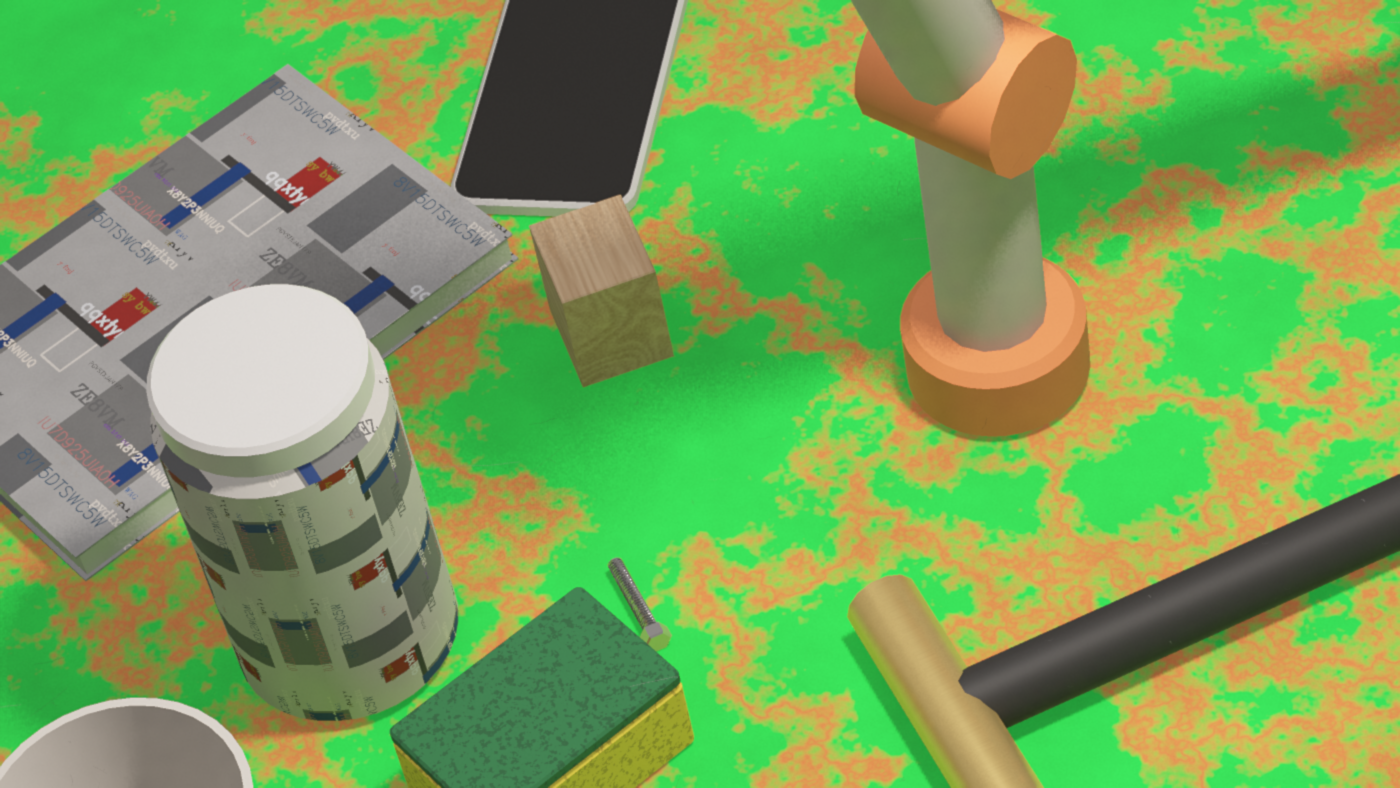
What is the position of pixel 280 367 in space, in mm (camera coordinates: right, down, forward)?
(-139, -9, 1216)

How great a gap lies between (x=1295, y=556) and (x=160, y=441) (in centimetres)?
39.0

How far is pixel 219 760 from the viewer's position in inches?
47.47

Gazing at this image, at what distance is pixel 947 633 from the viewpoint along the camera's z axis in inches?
51.12

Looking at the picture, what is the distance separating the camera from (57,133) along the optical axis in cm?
152.7

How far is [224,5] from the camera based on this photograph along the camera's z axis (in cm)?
156.4

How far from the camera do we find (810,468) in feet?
4.448

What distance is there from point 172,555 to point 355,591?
0.142 m

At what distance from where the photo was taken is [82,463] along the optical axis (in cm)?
138.6

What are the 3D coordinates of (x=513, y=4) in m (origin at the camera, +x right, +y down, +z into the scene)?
(-0.077, -0.162, 1.528)

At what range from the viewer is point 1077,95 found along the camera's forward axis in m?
1.461

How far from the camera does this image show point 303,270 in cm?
143.6

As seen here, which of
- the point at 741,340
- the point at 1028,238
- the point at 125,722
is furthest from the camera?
the point at 741,340

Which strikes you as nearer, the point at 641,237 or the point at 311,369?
the point at 311,369

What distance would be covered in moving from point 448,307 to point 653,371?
91 millimetres

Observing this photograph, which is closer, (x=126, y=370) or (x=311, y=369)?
(x=311, y=369)

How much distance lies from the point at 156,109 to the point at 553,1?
6.73 inches
